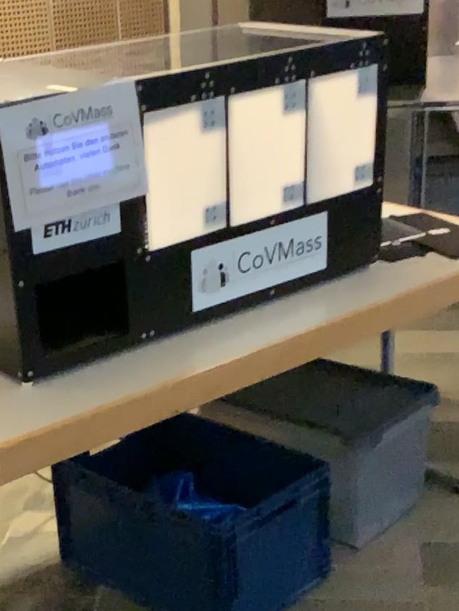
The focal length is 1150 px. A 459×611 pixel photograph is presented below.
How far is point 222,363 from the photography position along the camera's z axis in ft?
7.39

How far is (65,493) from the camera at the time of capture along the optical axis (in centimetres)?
282

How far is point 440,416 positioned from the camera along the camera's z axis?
3673 millimetres

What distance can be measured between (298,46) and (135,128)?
0.49 m

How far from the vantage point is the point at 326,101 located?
8.24 feet

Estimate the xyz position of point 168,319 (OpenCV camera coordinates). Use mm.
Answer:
(-125, 28, 2343)

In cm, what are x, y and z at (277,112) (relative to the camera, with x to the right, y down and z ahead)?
(10, -40, 243)

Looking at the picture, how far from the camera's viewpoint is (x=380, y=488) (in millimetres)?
2975

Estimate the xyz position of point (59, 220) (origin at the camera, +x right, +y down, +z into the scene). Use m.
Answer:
(-0.31, -0.15, 2.09)

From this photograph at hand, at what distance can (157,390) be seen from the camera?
2.13 metres

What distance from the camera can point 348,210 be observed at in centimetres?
265

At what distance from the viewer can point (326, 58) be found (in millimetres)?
2496

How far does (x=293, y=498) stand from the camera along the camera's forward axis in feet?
8.77
